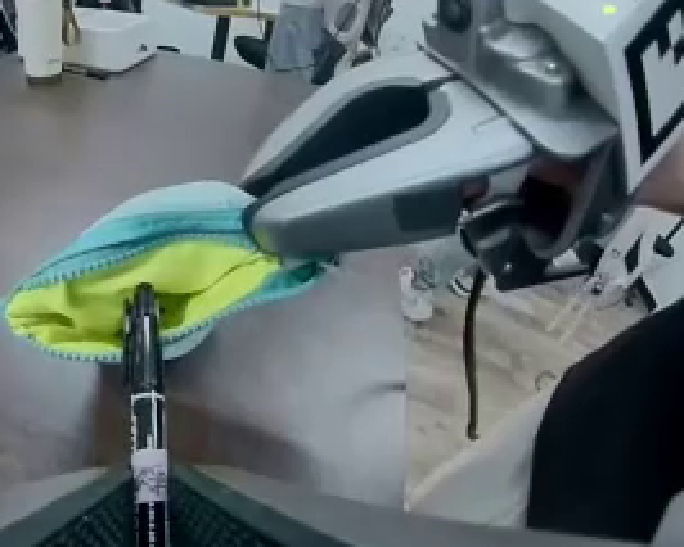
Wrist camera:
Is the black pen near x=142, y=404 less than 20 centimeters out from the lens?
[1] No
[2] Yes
2
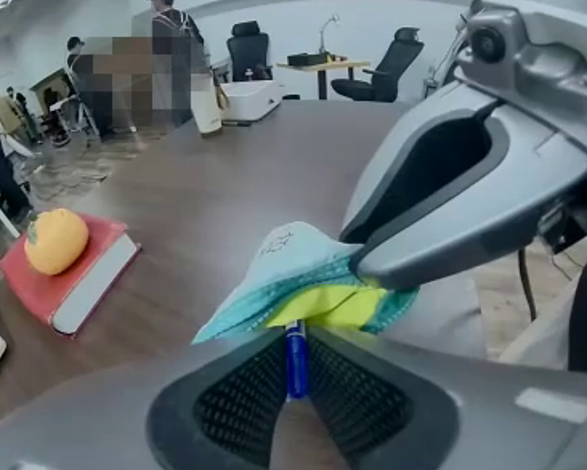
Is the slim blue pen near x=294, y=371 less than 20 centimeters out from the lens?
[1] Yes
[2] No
1
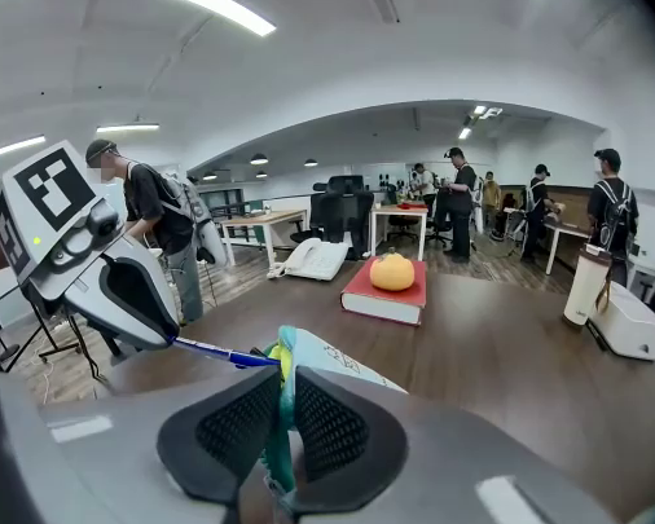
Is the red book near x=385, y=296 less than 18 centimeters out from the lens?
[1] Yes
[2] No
2
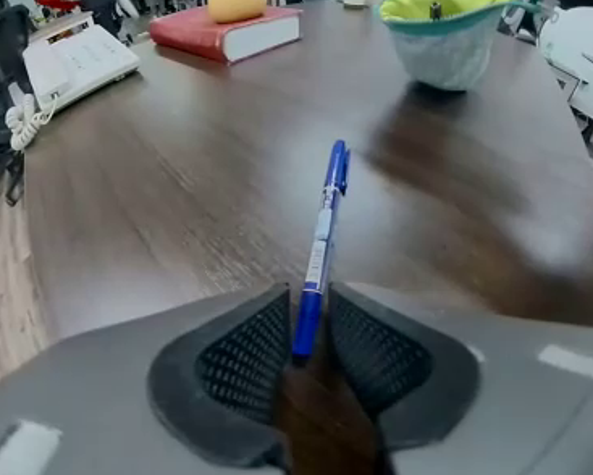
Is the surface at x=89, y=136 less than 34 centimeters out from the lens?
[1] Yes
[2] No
1
